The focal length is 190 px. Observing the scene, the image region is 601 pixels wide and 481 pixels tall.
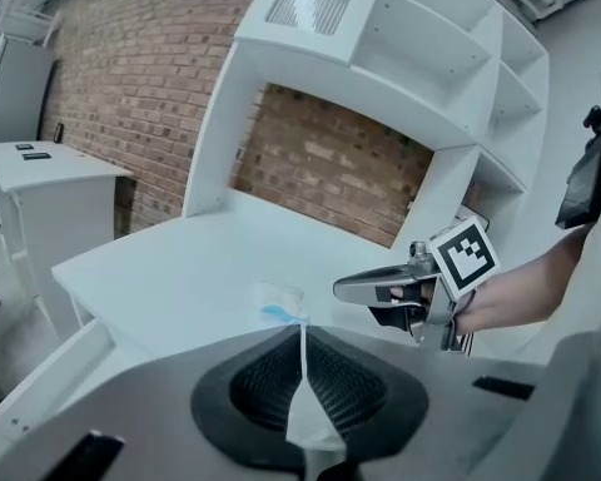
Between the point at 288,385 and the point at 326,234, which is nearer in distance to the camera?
the point at 288,385

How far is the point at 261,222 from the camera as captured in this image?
0.70 meters

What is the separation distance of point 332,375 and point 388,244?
808 millimetres

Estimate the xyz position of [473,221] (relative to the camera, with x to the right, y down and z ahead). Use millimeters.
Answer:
(183, -19, 157)

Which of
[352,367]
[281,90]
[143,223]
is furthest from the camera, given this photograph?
[143,223]

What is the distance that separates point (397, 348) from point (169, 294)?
30.0 cm

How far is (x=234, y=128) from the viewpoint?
1.826 ft

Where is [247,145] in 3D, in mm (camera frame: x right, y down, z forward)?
(-218, -385, 707)

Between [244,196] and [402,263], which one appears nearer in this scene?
[402,263]

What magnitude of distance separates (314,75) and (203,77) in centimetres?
55.7

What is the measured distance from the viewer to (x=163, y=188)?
0.79m

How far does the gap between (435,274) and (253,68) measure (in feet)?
2.33

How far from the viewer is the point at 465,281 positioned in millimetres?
156

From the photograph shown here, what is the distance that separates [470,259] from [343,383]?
180mm

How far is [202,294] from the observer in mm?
280

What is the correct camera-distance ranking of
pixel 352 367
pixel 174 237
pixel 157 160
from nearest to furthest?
pixel 352 367, pixel 174 237, pixel 157 160

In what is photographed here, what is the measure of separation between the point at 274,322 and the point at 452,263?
0.25 metres

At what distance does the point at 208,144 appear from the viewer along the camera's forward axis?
0.46m

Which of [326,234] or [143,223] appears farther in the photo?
[143,223]

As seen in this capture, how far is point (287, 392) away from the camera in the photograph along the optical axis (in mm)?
92

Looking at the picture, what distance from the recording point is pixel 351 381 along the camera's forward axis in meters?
0.07

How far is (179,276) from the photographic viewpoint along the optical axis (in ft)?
0.97

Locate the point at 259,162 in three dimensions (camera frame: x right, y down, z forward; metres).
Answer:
(-0.166, -0.319, 0.726)
